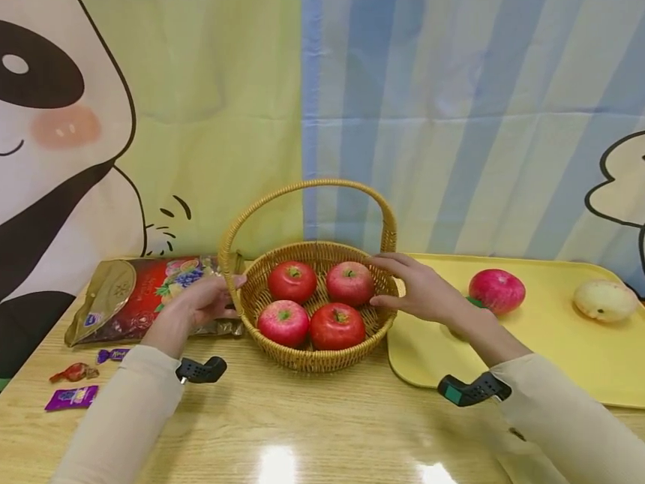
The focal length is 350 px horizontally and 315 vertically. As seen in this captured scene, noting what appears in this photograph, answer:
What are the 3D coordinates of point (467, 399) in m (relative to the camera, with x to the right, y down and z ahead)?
(0.152, 0.185, 0.390)

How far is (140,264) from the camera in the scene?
646 mm

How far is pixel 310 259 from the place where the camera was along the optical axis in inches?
26.13

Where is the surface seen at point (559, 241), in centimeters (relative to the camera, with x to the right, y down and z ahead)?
(44.1, -0.1, 69.7)

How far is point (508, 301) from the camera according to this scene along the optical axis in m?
0.57

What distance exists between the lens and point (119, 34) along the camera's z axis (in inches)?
17.41

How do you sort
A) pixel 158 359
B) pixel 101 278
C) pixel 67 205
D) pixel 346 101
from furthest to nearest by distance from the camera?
pixel 101 278 → pixel 67 205 → pixel 346 101 → pixel 158 359

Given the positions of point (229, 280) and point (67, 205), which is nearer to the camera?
point (229, 280)

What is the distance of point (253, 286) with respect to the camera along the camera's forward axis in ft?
1.96

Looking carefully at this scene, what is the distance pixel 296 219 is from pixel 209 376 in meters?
0.33

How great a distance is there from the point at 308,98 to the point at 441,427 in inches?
20.57

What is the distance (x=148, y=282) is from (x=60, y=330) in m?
0.16

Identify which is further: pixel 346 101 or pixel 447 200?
pixel 447 200

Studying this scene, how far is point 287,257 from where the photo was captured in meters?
0.65

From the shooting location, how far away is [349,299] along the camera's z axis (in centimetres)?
57.2

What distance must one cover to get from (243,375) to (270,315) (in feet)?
0.34

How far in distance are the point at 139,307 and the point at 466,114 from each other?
0.61 m

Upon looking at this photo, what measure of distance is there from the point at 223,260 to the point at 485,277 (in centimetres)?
43.3

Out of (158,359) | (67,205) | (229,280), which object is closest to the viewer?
(158,359)

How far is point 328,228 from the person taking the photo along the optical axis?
660 millimetres

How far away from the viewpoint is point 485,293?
58.9 cm

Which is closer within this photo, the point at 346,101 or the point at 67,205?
the point at 346,101

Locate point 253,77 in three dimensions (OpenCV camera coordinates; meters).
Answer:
(-0.098, -0.256, 0.483)
